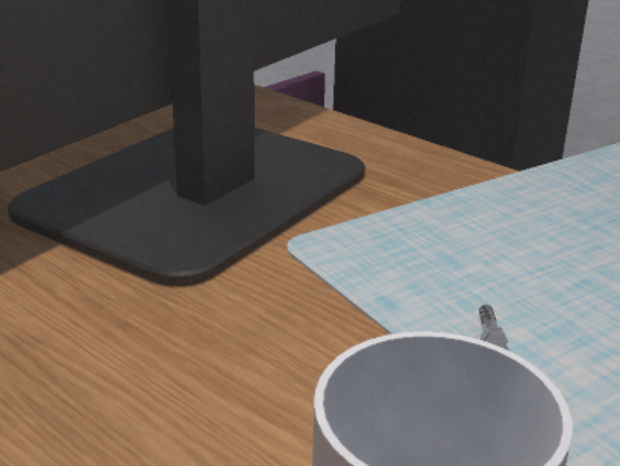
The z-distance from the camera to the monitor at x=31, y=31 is 45.7 cm.
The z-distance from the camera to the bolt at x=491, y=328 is 45.5 cm.
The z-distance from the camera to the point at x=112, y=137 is 71.5 cm.
